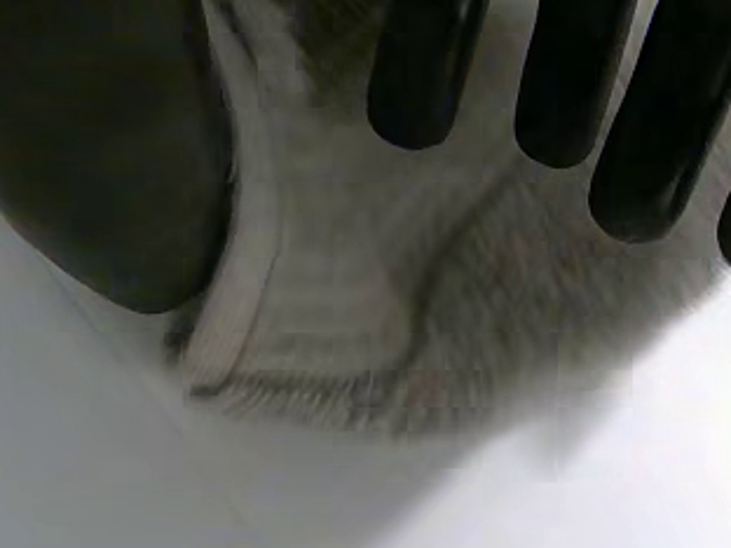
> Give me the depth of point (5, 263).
The camera is 0.132 m from point (5, 263).
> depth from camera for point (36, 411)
I'd estimate 0.125 m.
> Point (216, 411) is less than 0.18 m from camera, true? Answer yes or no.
Yes
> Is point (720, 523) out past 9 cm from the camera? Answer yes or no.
Yes
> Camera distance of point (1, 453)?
It's roughly 0.120 m from the lens.
